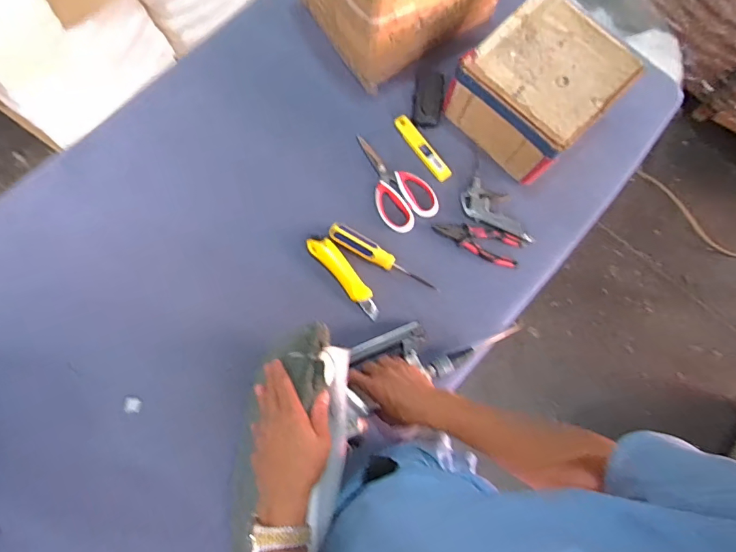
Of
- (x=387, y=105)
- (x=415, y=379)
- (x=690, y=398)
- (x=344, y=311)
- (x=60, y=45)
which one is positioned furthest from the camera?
(x=690, y=398)

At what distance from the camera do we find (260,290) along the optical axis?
0.73m

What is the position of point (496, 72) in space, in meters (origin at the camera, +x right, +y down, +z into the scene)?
(0.199, -0.316, 0.673)

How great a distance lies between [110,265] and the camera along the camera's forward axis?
0.70 meters

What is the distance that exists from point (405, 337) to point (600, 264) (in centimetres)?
114.1

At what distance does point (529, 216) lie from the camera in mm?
765

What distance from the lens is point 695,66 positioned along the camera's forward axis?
59.83 inches

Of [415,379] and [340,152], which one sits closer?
[415,379]

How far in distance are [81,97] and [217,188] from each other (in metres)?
0.78

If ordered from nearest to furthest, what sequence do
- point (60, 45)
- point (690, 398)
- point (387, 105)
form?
point (387, 105) → point (60, 45) → point (690, 398)

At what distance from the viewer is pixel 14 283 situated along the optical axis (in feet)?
2.15

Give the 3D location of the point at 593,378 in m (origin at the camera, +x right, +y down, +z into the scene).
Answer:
(0.740, 0.339, 1.444)

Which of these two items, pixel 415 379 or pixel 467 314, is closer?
pixel 415 379

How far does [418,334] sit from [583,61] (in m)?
0.50

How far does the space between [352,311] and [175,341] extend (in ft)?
1.00

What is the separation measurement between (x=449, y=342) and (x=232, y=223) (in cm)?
42.4

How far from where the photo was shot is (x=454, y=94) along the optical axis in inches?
28.64

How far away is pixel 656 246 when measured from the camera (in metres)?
1.51

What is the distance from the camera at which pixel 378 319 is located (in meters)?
0.70

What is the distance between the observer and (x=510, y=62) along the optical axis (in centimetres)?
68.0

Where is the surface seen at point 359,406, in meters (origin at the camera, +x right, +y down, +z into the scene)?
(-0.014, 0.193, 0.631)

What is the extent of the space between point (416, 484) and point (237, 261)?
46.2 cm
